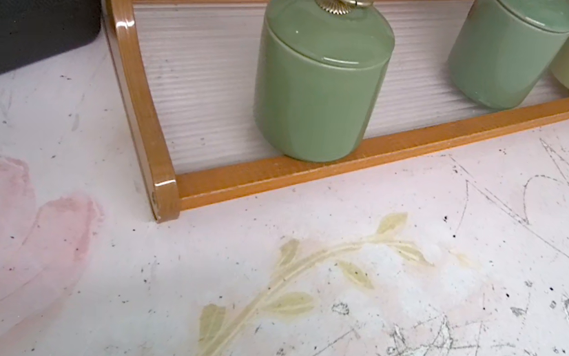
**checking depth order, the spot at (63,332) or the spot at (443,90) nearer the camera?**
The spot at (63,332)

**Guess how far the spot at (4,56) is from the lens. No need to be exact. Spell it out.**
Twelve inches

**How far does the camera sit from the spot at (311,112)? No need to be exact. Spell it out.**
Ten inches

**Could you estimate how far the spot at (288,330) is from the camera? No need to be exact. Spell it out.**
Ten inches

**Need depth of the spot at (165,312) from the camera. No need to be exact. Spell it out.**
Ten inches

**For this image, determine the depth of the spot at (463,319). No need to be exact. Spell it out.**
Eleven inches

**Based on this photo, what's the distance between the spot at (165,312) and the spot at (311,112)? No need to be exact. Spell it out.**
Five inches

